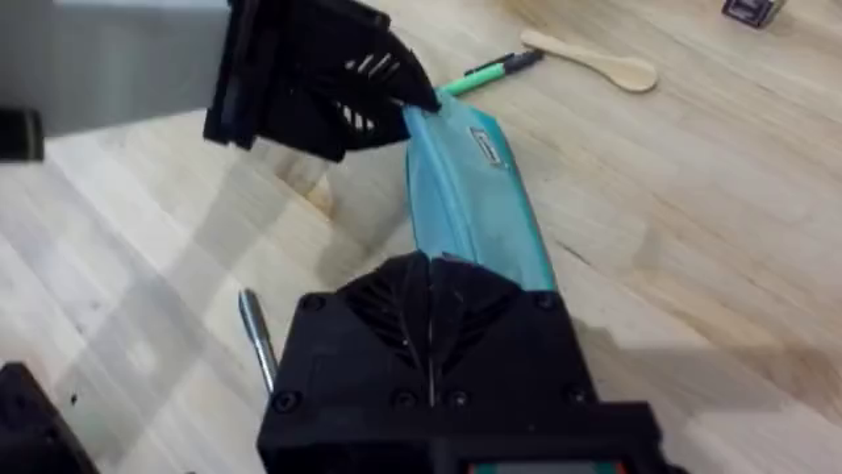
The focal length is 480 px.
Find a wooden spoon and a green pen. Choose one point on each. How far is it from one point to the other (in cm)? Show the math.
Wooden spoon: pixel (633, 74), depth ≈ 36.0 cm
Green pen: pixel (507, 65), depth ≈ 38.5 cm
Difference across the image ≈ 9.2 cm
Depth difference = 38.5 − 36.0 = 2.5 cm
Straight-line distance = √(difference across the image² + depth difference²) = √(9.2² + 2.5²) = 9.5 cm
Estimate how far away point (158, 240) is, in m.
0.450
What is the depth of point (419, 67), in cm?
28.0
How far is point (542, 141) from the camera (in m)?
0.371
